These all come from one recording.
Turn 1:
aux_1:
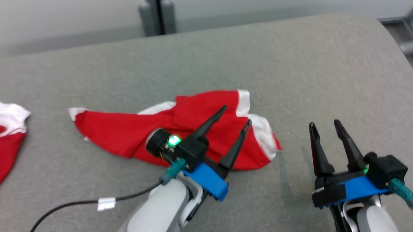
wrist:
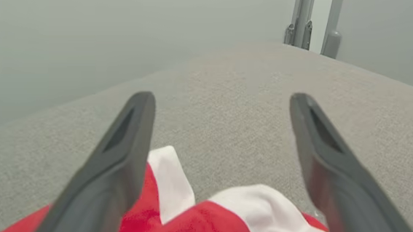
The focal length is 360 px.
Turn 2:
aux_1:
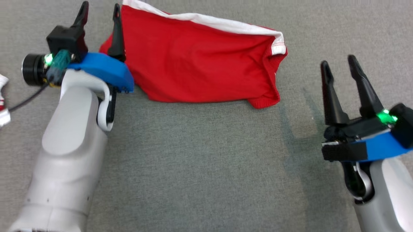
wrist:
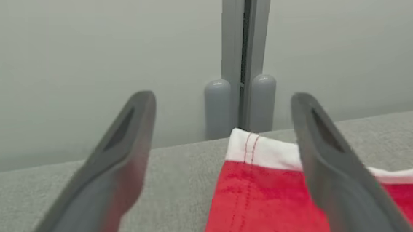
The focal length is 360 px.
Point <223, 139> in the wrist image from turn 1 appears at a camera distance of 0.340 meters.
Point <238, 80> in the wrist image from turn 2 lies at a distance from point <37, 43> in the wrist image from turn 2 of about 0.262 meters.
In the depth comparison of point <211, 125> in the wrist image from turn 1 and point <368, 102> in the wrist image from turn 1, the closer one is point <211, 125> in the wrist image from turn 1.
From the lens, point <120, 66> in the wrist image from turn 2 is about 0.468 meters away.
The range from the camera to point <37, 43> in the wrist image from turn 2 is 0.434 meters.
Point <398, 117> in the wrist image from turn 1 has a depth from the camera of 0.403 meters.
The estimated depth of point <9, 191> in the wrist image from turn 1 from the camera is 0.271 meters.
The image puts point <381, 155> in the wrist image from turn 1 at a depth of 0.341 meters.
